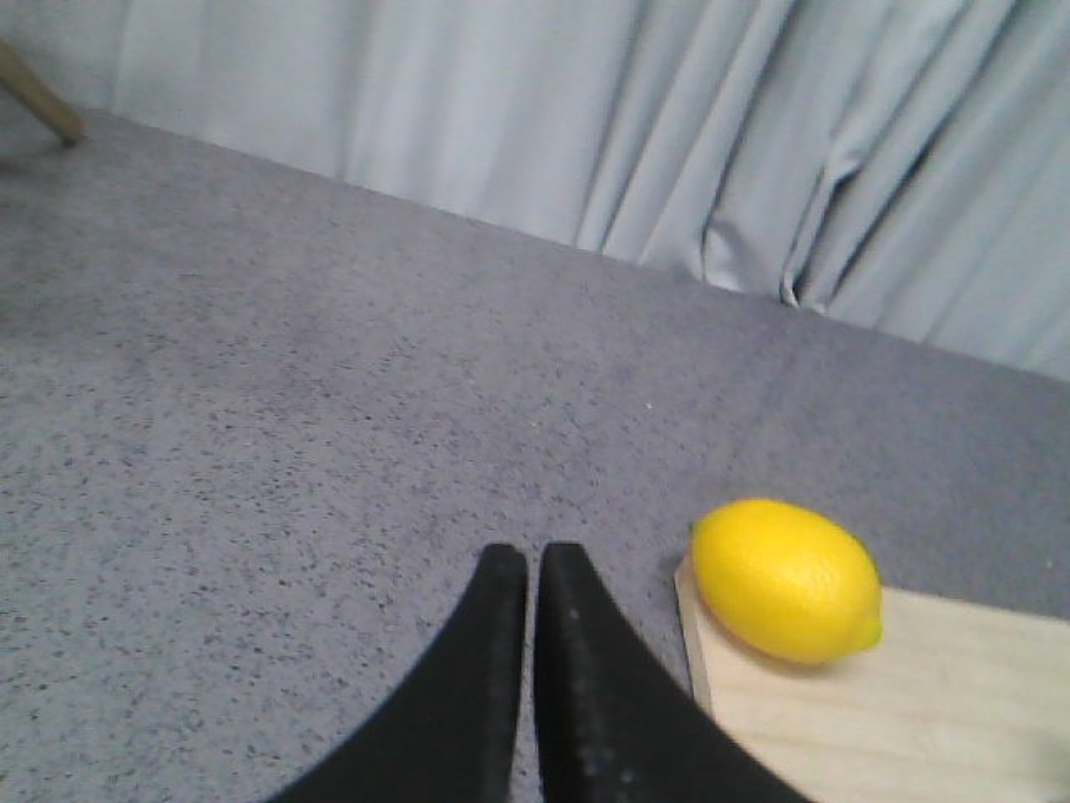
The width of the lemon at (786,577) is 7.7 cm.
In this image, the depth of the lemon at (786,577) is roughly 35.5 cm.
